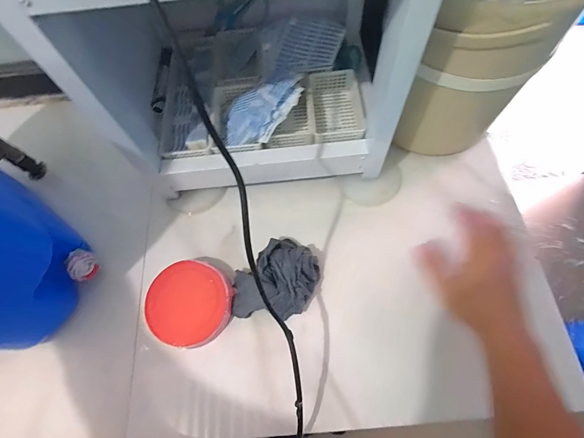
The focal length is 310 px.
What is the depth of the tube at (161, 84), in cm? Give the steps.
Edge pixels: (169, 47), (156, 112)
Physical size ≈ 10.8 cm
Size in pixels = √((169 - 156)² + (112 - 47)²) = 66 px
Distance from the camera = focal length × physical size / size in pixels = 310 × 10.8 / 66 = 50.7 cm
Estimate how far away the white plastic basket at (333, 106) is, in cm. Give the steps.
Edge pixels: (332, 71), (340, 141)
Physical size ≈ 11.2 cm
Size in pixels = √((340 - 332)² + (141 - 71)²) = 70 px
Distance from the camera = focal length × physical size / size in pixels = 310 × 11.2 / 70 = 49.6 cm
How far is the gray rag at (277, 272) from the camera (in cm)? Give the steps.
Edge pixels: (233, 279), (320, 279)
Physical size ≈ 12.4 cm
Size in pixels = 320 - 233 = 87 px
Distance from the camera = focal length × physical size / size in pixels = 310 × 12.4 / 87 = 44.2 cm
